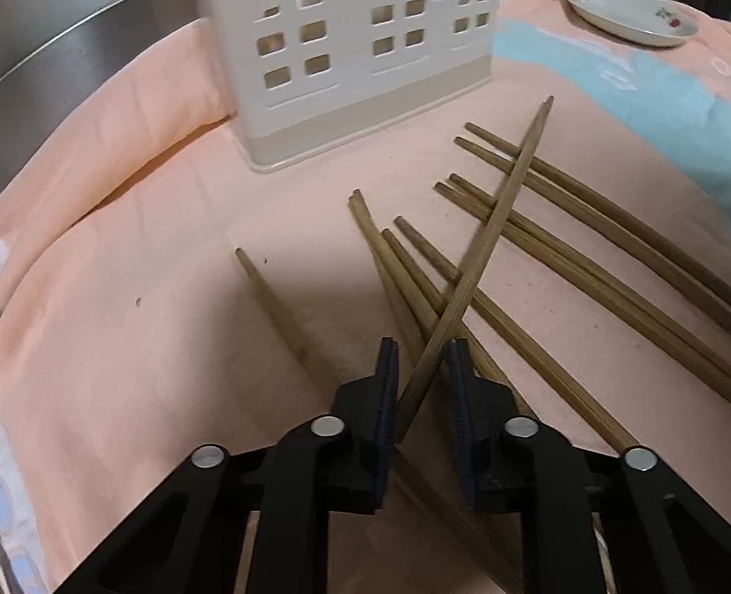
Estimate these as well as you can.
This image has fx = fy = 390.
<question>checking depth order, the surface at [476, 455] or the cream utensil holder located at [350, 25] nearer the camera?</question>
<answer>the surface at [476, 455]</answer>
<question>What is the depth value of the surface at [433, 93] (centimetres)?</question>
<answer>22.7 centimetres</answer>
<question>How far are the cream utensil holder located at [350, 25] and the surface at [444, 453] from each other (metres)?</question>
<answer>0.197 metres</answer>
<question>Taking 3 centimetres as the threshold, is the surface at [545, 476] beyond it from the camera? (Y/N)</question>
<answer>Y</answer>
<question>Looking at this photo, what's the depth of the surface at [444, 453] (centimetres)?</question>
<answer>12.2 centimetres</answer>
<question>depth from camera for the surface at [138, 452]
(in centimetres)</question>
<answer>13.0 centimetres</answer>
